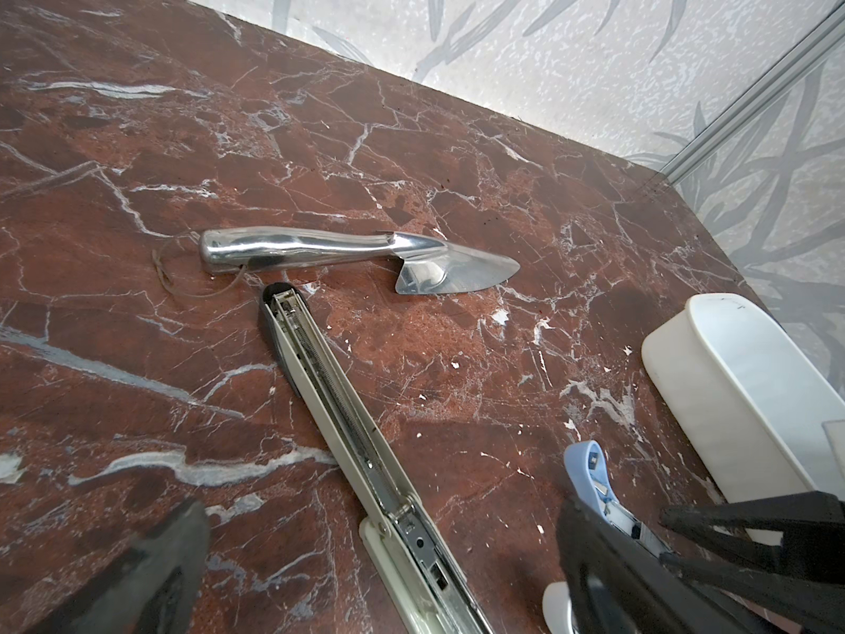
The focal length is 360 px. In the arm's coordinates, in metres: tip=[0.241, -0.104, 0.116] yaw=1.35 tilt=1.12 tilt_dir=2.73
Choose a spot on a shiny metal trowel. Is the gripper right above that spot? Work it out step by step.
Shiny metal trowel: at (443, 267)
Spot straight below the gripper: (296, 552)
Error right in the picture ≈ 0.095 m
Error up in the picture ≈ 0.193 m
Picture right, in the arm's axes = (cos(yaw), sin(yaw)) = (cos(1.35), sin(1.35)) = (0.219, 0.976)
Picture up, in the arm's axes = (-sin(yaw), cos(yaw)) = (-0.976, 0.219)
Move = error right · picture right + error up · picture up = 0.095 · (0.219, 0.976) + 0.193 · (-0.976, 0.219) = (-0.168, 0.135) m
Goal = tip + move = (0.241, -0.104) + (-0.168, 0.135) = (0.073, 0.031) m
Distance to move = √((-0.168)² + 0.135²) = 0.216 m
Lined up (within 0.02 m)? 0.216 ≥ 0.02, so no
